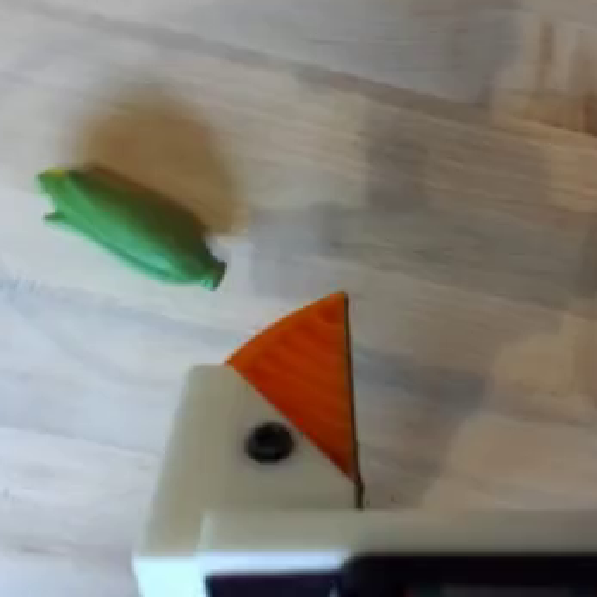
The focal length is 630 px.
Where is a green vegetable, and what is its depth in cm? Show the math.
Position in the image: (131, 227)
Edges: (39, 174), (224, 271)
Span in the image = sqrt((224 - 39)**2 + (271 - 174)**2) = 209 px
Actual span ~ 9.5 cm
Depth = focal length * actual span / span in the image = 630 * 9.5 / 209 = 28.6 cm
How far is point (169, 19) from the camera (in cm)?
29.2
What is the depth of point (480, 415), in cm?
35.8
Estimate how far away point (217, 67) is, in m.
0.299
